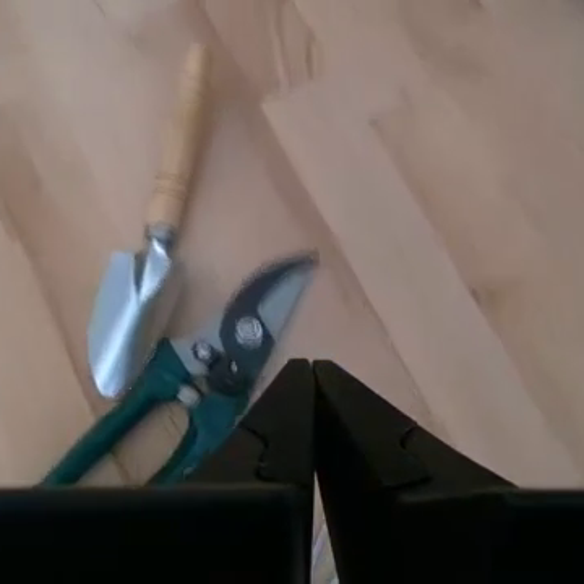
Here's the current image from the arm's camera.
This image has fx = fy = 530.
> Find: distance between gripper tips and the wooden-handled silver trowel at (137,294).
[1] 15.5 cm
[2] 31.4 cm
1
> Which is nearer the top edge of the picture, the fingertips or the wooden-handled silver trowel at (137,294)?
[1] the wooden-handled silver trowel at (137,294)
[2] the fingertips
1
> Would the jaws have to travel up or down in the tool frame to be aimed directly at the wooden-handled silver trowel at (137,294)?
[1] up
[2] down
2
